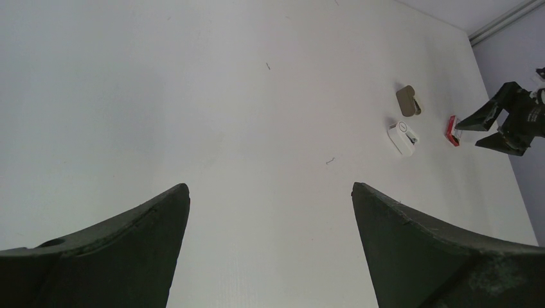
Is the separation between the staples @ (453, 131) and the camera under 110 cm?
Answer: yes
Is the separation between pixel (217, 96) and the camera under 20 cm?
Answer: no
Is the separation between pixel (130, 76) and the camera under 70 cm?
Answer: yes
